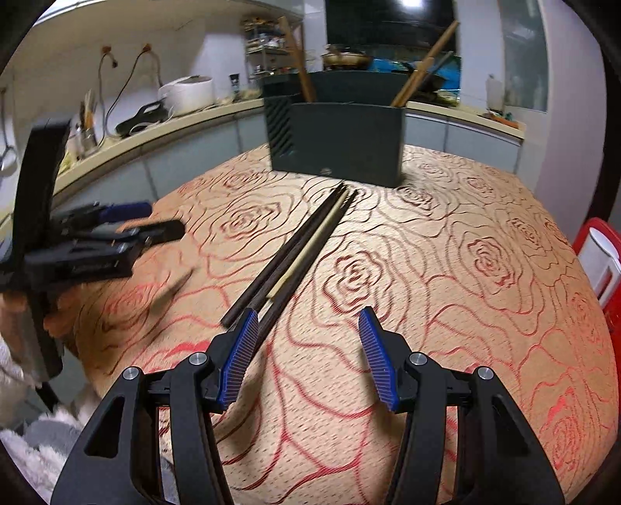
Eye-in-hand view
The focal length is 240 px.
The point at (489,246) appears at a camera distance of 20.4 centimeters.
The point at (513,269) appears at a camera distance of 17.5 centimeters.
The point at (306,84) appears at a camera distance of 29.0 centimeters.
